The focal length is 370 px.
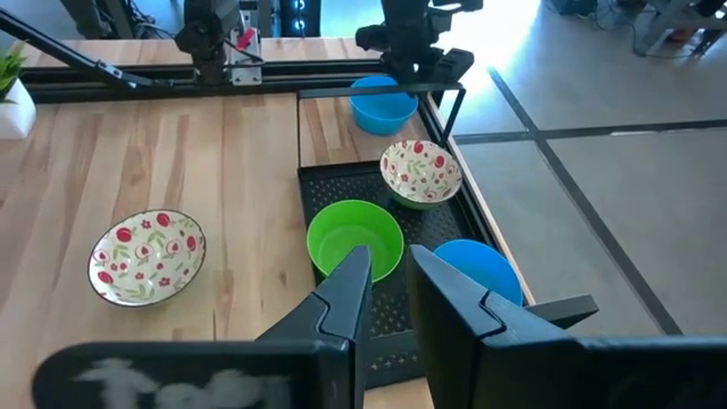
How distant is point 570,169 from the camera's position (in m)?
1.90

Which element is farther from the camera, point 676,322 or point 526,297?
point 676,322

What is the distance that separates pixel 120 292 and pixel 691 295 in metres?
1.99

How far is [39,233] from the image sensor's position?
1.520ft

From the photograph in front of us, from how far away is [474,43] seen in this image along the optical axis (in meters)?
2.59

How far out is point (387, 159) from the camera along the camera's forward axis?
0.54 metres

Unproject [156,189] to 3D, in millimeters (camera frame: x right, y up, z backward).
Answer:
(-293, 20, -524)

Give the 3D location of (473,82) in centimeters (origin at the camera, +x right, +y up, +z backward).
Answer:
(69.2, 74.9, -229.2)

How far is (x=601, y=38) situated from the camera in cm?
288.1

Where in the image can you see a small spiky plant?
[11,80]

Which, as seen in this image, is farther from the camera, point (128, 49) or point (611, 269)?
point (611, 269)

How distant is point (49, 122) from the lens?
0.58 meters

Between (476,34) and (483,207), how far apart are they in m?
2.58

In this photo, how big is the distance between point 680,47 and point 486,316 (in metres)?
3.93

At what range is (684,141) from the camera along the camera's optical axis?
7.126 ft

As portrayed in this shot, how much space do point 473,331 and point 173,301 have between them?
450mm

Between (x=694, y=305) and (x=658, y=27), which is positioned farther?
(x=658, y=27)

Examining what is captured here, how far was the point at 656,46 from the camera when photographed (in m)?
2.80
